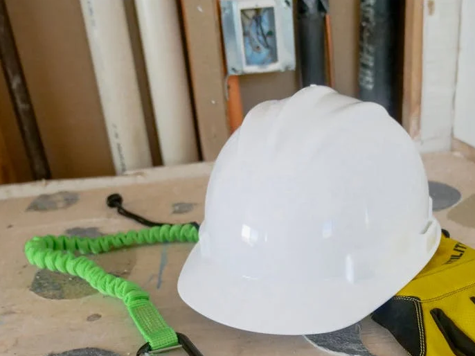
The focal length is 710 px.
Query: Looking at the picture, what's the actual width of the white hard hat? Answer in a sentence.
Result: Side to side, the width of the white hard hat is about 8.0 inches.
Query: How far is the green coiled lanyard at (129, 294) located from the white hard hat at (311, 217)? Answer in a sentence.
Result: As the crow flies, the green coiled lanyard at (129, 294) to the white hard hat at (311, 217) is 8.2 inches.
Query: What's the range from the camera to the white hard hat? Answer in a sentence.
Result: Relative to the camera, the white hard hat sits at a depth of 24.3 inches.
